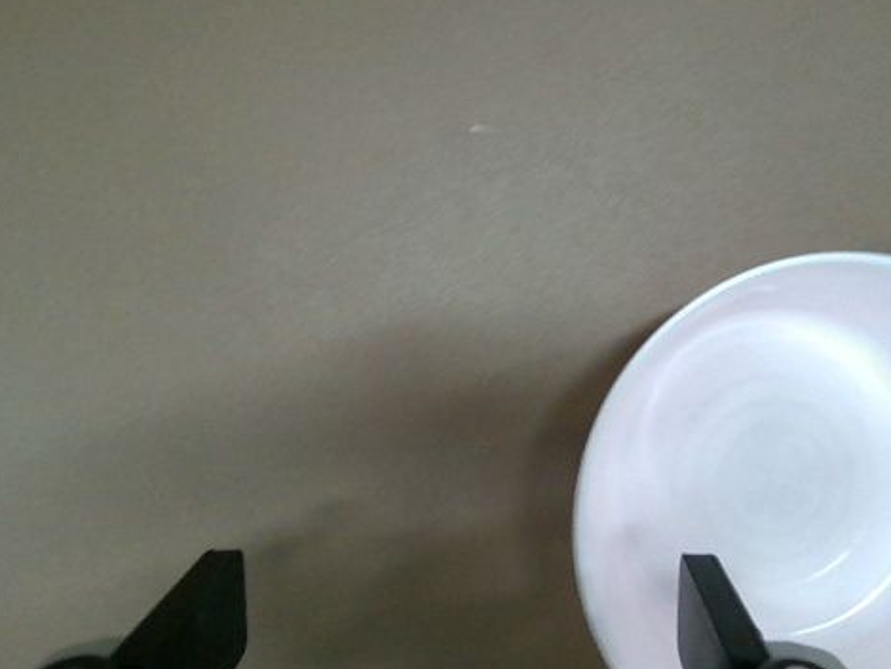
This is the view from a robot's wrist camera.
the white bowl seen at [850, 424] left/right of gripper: right
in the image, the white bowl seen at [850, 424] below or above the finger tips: above
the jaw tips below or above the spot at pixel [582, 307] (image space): below
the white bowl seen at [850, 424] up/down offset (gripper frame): up: 0.021 m
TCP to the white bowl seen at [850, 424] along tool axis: 0.041 m
